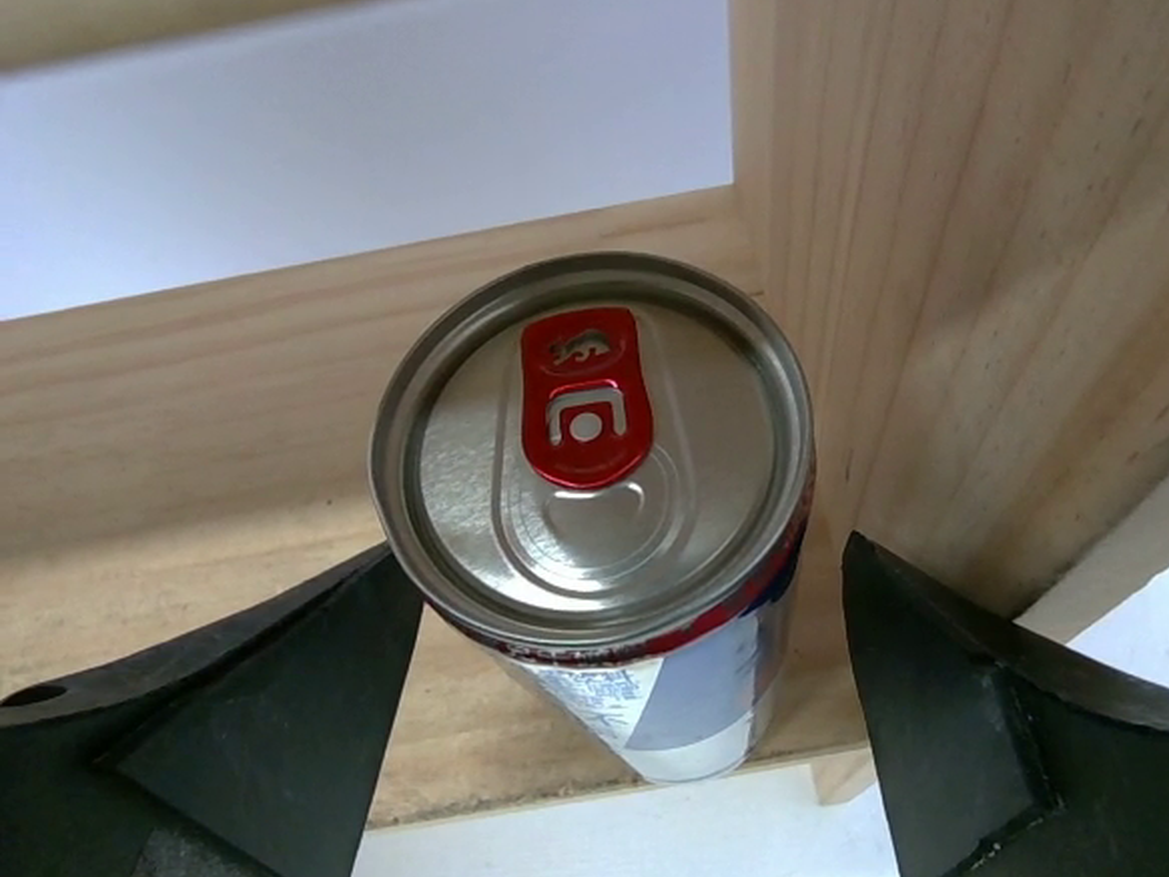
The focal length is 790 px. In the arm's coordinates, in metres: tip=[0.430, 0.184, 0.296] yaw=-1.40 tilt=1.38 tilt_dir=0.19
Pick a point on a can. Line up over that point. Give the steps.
Can: at (594, 446)
Going straight down, the gripper lands at: (629, 558)
Error right in the image ≈ 0.007 m (measured in the arm's xy plane; from this camera angle, the point appears left of the landing spot)
Error up in the image ≈ -0.010 m (measured in the arm's xy plane; from this camera angle, the point appears above the landing spot)
Image right, in the arm's axes = (cos(yaw), sin(yaw)) = (cos(-1.40), sin(-1.40)) = (0.170, -0.985)
Image up, in the arm's axes = (-sin(yaw), cos(yaw)) = (0.985, 0.170)
Move = error right * image right + error up * image up = 0.007 * (0.170, -0.985) + (-0.010) * (0.985, 0.170) = (-0.009, -0.009) m
Goal = tip + move = (0.430, 0.184) + (-0.009, -0.009) = (0.421, 0.175) m
Distance to move = sqrt((-0.009)^2 + (-0.009)^2) = 0.013 m
Lined up before the move (within 0.02 m)? 0.013 < 0.02, so yes
